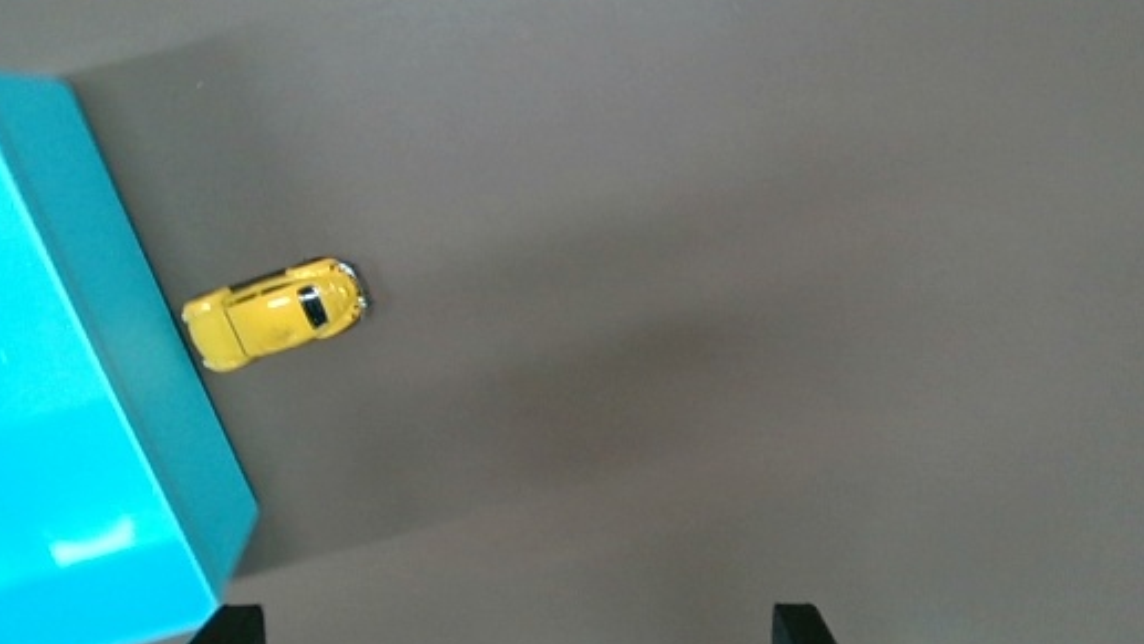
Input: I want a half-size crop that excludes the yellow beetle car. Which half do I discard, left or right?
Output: left
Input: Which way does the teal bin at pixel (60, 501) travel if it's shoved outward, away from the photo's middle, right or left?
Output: left
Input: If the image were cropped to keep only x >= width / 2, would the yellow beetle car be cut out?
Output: yes
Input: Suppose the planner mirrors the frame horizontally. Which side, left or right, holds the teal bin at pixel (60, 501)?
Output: right
